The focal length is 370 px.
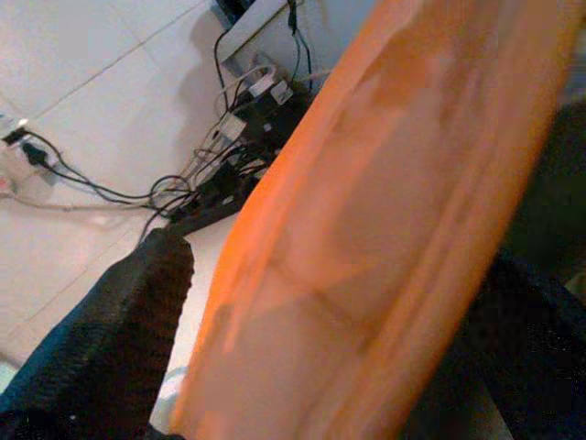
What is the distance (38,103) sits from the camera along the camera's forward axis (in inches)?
27.22

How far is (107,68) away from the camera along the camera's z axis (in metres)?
0.75

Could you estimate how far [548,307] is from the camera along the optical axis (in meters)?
0.07

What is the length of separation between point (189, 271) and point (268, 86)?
2.205 ft

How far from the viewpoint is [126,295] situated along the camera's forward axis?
70 millimetres

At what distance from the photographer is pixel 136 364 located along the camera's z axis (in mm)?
68

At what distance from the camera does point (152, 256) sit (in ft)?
0.27

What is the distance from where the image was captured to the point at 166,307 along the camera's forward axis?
0.264 feet

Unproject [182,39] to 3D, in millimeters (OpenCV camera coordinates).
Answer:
(-240, -400, 816)

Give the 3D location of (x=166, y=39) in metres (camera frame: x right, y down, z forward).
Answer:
(-0.272, -0.392, 0.800)

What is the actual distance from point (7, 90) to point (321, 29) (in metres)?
0.57

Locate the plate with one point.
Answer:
(365, 229)

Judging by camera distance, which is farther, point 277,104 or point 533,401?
point 277,104

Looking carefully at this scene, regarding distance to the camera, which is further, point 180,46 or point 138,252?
point 180,46

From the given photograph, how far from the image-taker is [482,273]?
0.266 ft

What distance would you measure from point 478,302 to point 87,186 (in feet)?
2.63

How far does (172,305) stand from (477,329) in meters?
0.07
